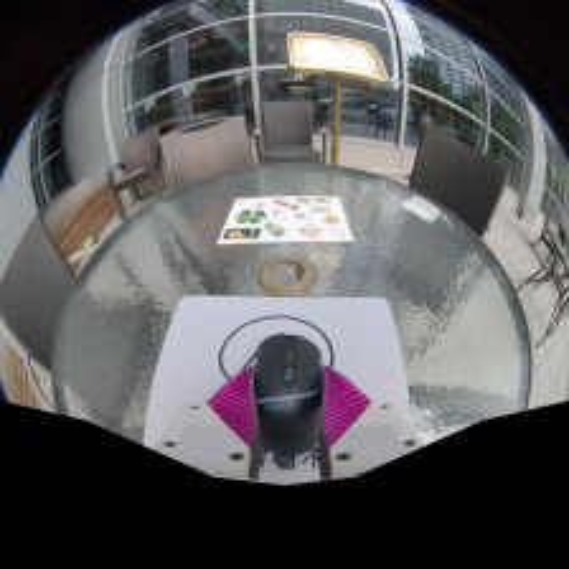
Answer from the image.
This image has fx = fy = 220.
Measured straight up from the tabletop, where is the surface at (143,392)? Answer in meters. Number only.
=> 0.000
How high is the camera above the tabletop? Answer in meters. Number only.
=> 0.213
